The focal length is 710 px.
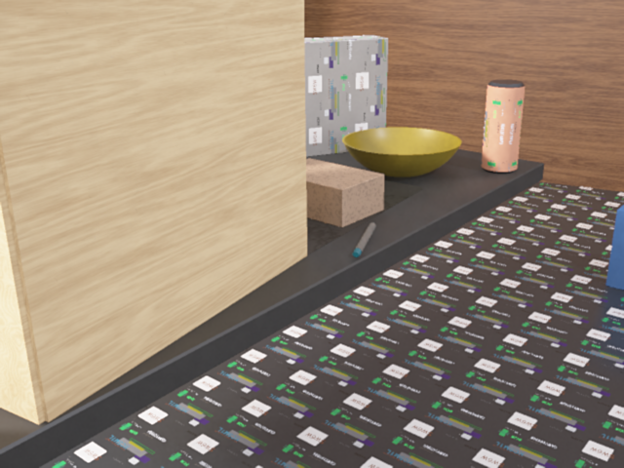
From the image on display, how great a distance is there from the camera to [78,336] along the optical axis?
510mm

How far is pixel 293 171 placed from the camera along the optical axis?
725 mm

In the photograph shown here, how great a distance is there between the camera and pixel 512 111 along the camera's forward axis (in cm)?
103.5

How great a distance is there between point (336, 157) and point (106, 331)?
69.6cm

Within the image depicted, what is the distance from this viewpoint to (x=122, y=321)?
547 mm

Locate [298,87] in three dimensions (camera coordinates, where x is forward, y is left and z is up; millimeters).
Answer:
(705, 13, 145)

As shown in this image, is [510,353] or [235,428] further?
[510,353]

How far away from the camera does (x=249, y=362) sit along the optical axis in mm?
1835

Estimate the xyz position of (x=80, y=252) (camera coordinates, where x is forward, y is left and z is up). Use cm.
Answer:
(49.8, 16.2, -1.3)

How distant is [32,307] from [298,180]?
13.10 inches

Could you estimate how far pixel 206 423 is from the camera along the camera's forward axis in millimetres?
1592

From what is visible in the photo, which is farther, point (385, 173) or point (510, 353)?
point (510, 353)

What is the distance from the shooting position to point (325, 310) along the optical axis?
6.901 ft

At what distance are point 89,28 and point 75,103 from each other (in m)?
0.050

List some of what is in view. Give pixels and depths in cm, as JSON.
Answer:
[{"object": "box", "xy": [343, 90], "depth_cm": 116.3}, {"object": "can", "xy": [502, 126], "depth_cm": 104.3}, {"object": "bowl", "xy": [401, 145], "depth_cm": 115.6}, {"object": "pen", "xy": [364, 240], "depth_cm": 80.1}]

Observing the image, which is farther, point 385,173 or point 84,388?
point 385,173

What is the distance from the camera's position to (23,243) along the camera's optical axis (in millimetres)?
456

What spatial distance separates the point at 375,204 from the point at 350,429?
2.664ft
